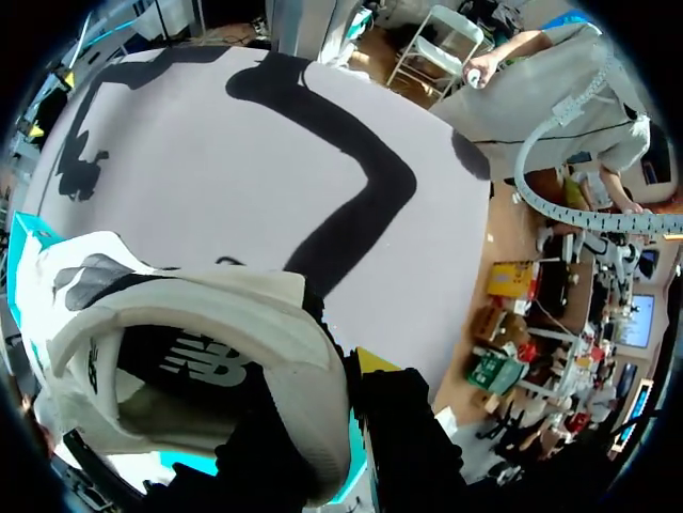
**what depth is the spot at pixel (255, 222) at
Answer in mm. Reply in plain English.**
Looking through the camera, the spot at pixel (255, 222) is about 376 millimetres away.

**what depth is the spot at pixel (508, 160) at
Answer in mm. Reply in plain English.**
Looking through the camera, the spot at pixel (508, 160) is about 575 millimetres away.

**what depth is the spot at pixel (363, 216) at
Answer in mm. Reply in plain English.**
Looking through the camera, the spot at pixel (363, 216) is about 427 millimetres away.

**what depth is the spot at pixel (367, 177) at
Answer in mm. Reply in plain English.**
Looking through the camera, the spot at pixel (367, 177) is about 431 millimetres away.

